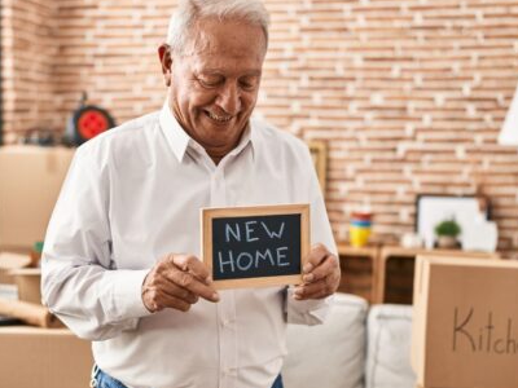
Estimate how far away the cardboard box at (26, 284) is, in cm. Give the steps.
Edges: (31, 268), (31, 303)
Physical span ≈ 10.1 cm
Span in the image = 303 − 268 = 35 px
Focal length ≈ 830 px
Distance = focal length × physical span ÷ span in the image = 830 × 10.1 ÷ 35 = 239.5 cm
